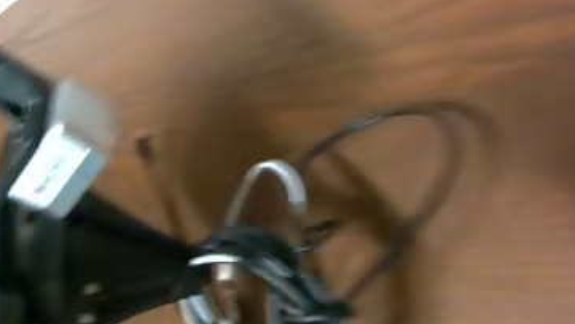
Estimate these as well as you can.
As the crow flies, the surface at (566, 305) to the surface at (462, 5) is 0.166 meters.
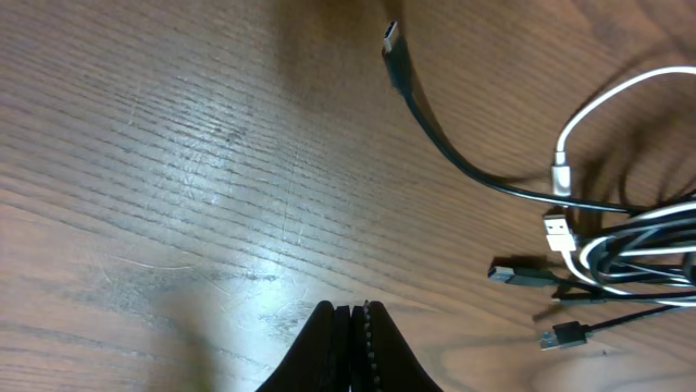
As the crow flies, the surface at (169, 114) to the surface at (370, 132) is 0.094 meters.
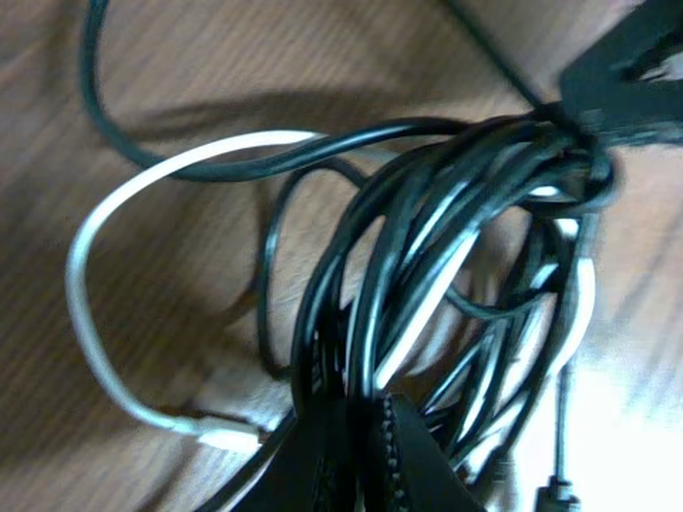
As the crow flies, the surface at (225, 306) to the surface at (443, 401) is 0.084 meters.
